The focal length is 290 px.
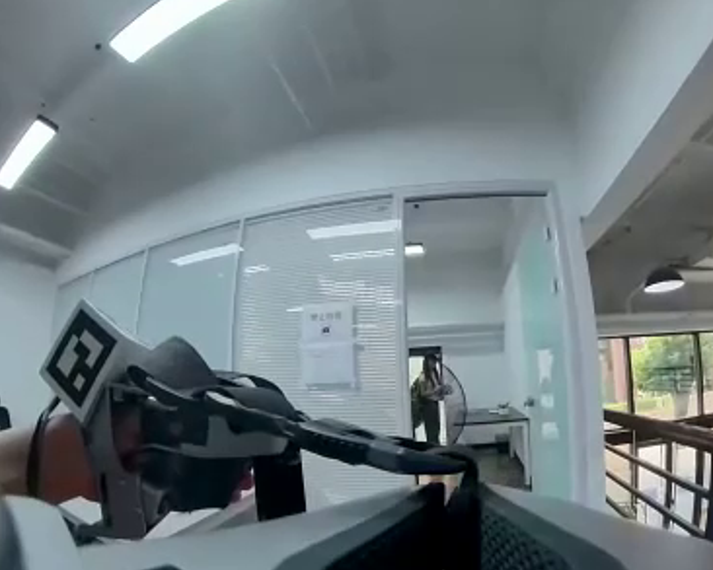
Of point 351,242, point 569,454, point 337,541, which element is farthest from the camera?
point 351,242

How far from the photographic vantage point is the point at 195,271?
221.5cm

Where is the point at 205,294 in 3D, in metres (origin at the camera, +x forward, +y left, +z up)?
(2.123, 1.060, -0.041)

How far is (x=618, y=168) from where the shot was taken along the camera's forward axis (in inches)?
37.92

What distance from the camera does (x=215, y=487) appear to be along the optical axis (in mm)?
216

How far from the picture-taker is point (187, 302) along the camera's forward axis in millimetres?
2179

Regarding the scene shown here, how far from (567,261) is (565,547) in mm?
1659

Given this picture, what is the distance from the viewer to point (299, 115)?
7.098 feet

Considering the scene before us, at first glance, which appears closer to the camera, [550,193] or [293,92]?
[550,193]

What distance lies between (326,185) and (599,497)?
7.990 ft

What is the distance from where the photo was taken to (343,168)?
1969 mm

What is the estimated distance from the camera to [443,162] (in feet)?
5.753

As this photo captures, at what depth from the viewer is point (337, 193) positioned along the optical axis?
1922mm

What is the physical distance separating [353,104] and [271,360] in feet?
5.855

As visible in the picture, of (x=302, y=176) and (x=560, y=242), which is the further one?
(x=302, y=176)

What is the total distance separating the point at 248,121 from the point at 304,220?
3.497ft

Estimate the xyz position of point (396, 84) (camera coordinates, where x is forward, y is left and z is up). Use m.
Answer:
(1.974, -0.193, 1.423)
